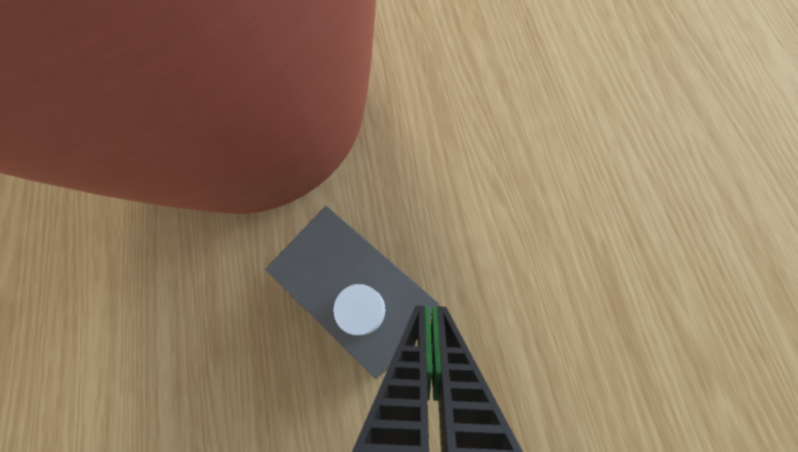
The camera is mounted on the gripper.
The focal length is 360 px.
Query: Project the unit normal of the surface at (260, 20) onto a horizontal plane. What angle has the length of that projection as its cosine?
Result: 6 degrees
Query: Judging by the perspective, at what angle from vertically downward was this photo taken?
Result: 17 degrees
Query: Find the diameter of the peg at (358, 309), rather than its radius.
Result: 0.024 m
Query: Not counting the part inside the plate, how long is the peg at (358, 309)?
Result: 0.010 m
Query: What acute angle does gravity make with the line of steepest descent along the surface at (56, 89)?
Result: 5 degrees
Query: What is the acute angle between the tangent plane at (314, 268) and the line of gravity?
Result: 90 degrees
